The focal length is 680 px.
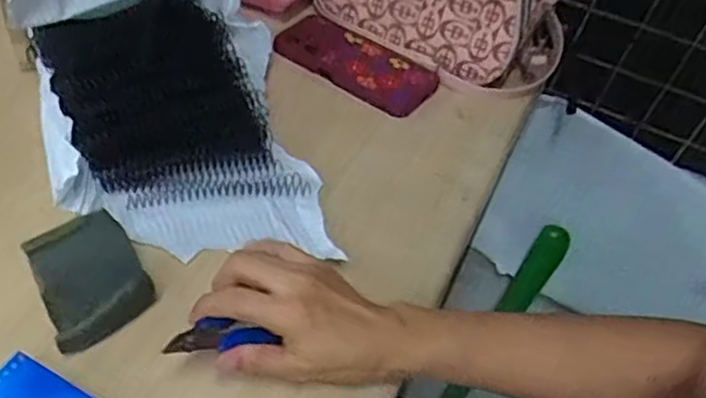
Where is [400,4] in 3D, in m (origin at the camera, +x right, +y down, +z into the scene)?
(0.046, -0.204, 0.739)

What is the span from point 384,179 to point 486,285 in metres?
0.498

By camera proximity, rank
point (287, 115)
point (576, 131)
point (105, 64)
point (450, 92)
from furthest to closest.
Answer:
point (576, 131), point (450, 92), point (287, 115), point (105, 64)

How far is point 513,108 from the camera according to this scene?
0.735 metres

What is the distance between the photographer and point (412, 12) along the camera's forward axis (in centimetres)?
73.7

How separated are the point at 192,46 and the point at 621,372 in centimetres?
43.1

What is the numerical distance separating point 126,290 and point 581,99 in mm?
669

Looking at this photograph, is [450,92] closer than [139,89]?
No

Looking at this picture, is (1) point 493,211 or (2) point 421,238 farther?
(1) point 493,211

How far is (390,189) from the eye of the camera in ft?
2.045

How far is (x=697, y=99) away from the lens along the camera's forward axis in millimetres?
865

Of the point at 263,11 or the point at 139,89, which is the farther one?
the point at 263,11

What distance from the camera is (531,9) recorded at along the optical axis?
2.291ft

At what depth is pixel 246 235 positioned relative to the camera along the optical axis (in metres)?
0.541

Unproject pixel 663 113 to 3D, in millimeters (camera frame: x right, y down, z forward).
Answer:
(368, -101, 887)

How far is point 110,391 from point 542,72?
551 millimetres

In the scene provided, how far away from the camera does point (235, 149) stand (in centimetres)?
59.1

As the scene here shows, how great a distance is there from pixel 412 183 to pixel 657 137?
1.384ft

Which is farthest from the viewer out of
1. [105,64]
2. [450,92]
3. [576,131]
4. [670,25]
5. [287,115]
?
[576,131]

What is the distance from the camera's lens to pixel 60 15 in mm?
585

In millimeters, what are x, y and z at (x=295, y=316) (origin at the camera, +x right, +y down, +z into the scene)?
(-37, 73, 423)

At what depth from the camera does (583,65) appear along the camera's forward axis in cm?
88.7

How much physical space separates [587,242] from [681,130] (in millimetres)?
179
